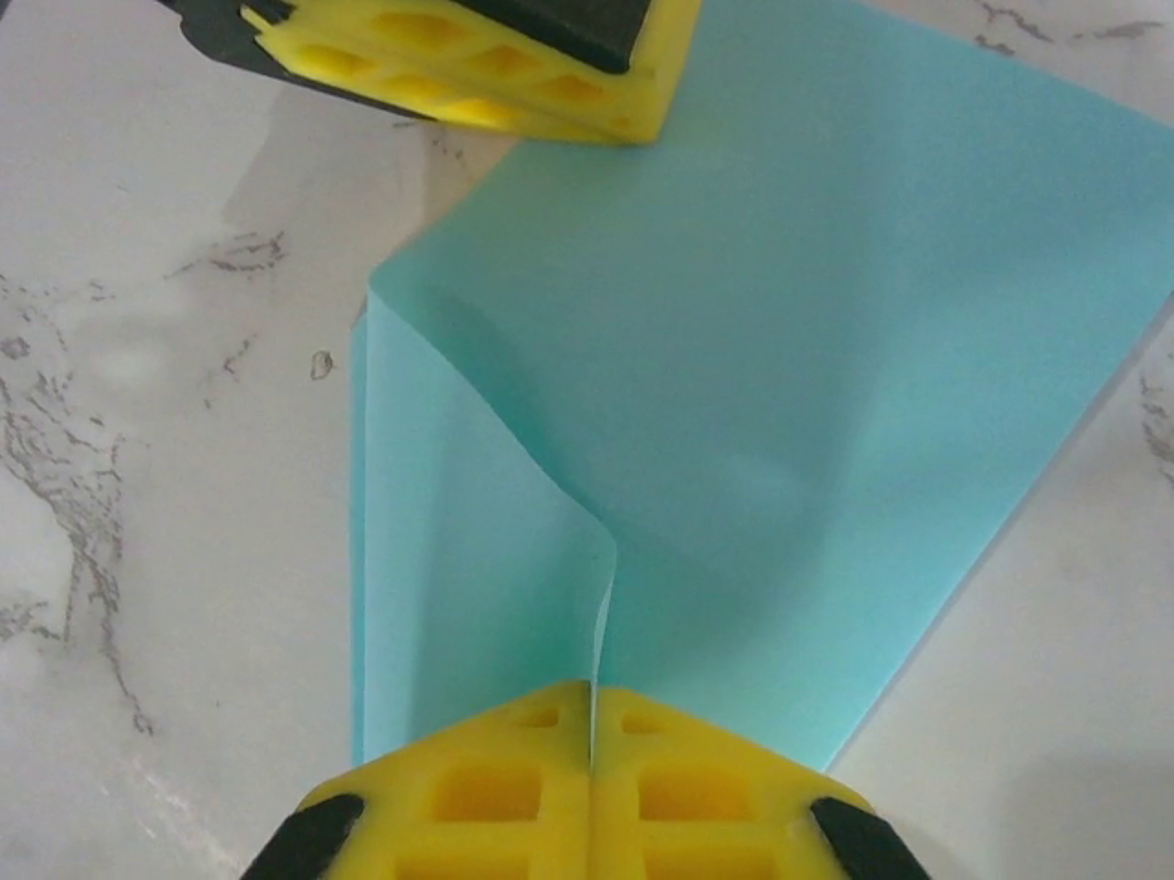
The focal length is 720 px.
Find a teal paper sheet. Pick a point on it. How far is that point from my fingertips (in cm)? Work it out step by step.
Where the fingertips would meet: at (591, 724), depth ≈ 9.3 cm
Teal paper sheet: at (800, 334), depth ≈ 11.1 cm
Forward = object depth − fingertip depth = 11.1 − 9.3 = 1.8 cm
Right of the fingertips ≈ 3.2 cm
Down from the fingertips ≈ -5.3 cm
Distance = √(forward² + right² + down²) = √(1.8² + 3.2² + (-5.3)²) = 6.4 cm
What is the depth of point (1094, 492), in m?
0.102
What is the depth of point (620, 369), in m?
0.113
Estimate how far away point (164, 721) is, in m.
0.106
